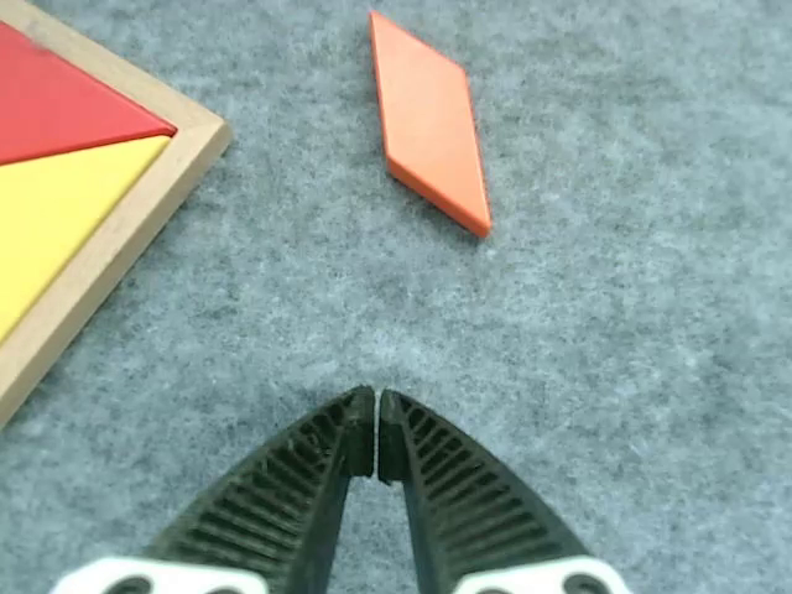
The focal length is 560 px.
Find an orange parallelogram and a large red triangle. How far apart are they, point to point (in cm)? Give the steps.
Orange parallelogram: at (433, 155), depth ~ 15.2 cm
Large red triangle: at (58, 110), depth ~ 15.7 cm
Offset in the image plane ~ 10.6 cm
Depth offset = 15.7 - 15.2 = 0.5 cm
Distance = sqrt(offset in the image plane**2 + depth offset**2) = sqrt(10.6**2 + 0.5**2) = 10.6 cm
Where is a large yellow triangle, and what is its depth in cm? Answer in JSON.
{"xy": [56, 198], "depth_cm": 15.0}
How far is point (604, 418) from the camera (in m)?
0.14
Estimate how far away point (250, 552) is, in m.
0.08
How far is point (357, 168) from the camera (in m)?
0.16
